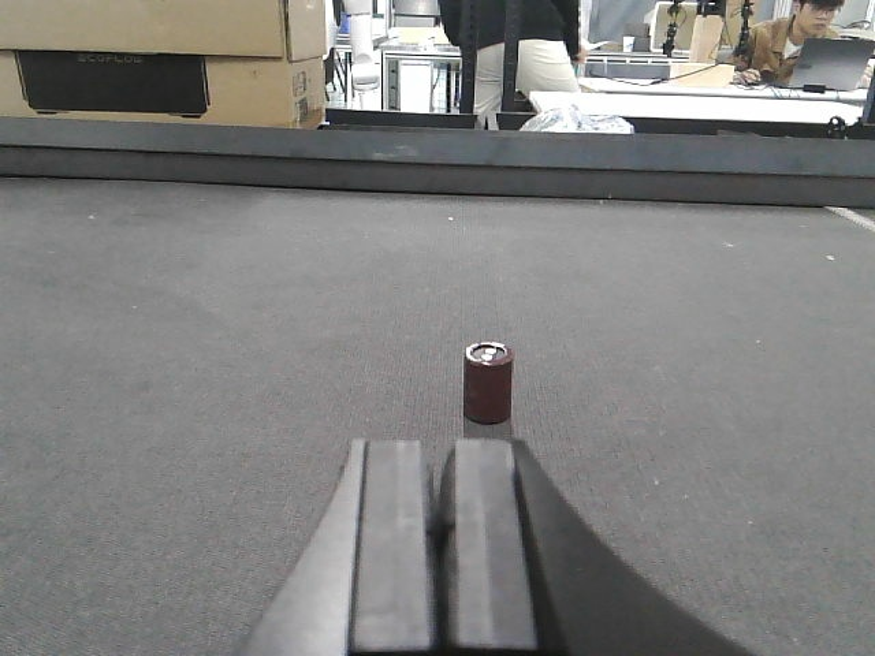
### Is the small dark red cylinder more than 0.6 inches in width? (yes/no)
Yes

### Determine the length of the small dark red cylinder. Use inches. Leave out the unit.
1.9

